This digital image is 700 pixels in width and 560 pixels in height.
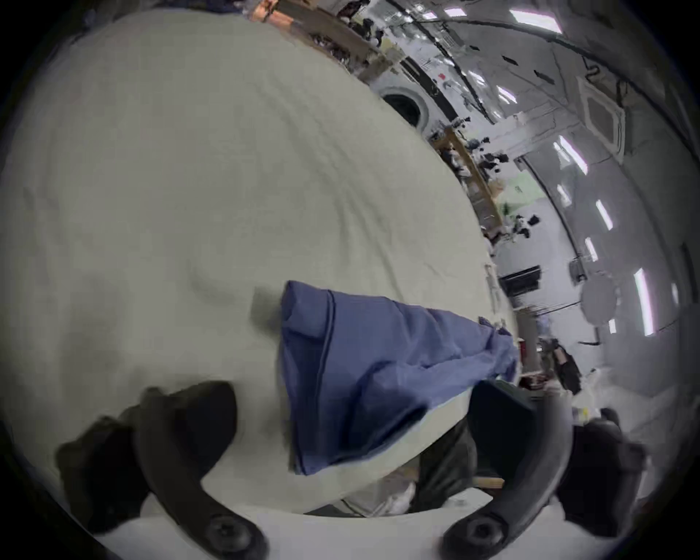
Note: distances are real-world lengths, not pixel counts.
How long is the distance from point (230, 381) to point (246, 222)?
0.345 feet

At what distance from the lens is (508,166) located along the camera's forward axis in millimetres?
4636

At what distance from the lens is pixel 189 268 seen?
0.325 feet

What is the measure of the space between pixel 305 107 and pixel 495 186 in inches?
111.62

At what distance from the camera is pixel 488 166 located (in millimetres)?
3269

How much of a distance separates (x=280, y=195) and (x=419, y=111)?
1476 millimetres

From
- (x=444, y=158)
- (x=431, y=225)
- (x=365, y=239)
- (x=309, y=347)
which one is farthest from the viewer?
(x=444, y=158)

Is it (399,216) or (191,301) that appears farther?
(399,216)

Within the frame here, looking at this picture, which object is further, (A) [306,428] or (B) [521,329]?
(B) [521,329]

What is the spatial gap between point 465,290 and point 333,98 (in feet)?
1.656

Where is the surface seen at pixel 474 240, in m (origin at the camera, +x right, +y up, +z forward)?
(0.523, 0.171, 0.767)

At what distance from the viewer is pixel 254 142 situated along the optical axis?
0.153 m

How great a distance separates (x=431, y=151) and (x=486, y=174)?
1.768m

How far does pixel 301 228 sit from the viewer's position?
0.543 feet

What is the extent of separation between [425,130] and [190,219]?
63.72 inches

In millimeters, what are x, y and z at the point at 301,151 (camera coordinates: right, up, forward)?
(-53, 140, 193)

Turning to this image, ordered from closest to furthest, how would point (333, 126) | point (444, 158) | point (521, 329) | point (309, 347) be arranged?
1. point (309, 347)
2. point (333, 126)
3. point (521, 329)
4. point (444, 158)

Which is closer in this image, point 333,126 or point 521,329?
point 333,126

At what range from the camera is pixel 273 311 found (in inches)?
5.14

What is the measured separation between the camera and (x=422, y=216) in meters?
0.370

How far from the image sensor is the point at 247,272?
0.125m

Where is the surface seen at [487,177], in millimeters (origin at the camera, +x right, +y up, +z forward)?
(1662, 1251, 1962)

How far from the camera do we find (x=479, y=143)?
12.642 feet
